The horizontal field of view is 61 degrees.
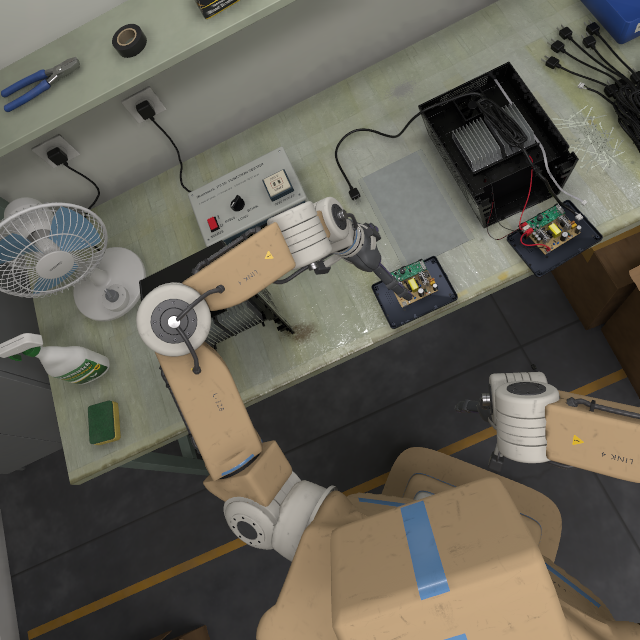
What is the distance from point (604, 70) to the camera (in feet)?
4.286

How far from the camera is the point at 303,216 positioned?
0.704 meters

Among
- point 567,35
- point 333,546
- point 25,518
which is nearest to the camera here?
point 333,546

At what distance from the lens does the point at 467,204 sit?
50.46 inches

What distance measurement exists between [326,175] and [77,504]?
5.256ft

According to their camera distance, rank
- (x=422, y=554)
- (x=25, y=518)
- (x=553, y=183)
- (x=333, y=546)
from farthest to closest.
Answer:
1. (x=25, y=518)
2. (x=553, y=183)
3. (x=333, y=546)
4. (x=422, y=554)

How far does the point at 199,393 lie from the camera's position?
69.5 centimetres

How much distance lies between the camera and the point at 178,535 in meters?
1.959

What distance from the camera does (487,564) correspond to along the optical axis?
42.9 centimetres

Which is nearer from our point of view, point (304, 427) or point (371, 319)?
point (371, 319)

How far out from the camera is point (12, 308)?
1620mm

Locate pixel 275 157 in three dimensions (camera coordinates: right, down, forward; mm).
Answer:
(-109, -400, 1330)

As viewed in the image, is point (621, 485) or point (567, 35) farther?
point (621, 485)

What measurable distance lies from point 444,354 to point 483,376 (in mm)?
153

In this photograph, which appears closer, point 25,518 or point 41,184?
point 41,184

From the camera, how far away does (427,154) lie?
4.424ft

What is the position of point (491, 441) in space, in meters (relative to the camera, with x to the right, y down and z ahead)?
(0.575, 0.407, 1.811)

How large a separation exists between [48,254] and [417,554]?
3.284 feet

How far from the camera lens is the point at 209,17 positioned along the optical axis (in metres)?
1.008

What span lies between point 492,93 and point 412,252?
413mm

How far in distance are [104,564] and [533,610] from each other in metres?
1.956

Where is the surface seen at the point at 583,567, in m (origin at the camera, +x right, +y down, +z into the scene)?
(0.799, 0.751, 1.640)

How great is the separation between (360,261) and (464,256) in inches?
18.27
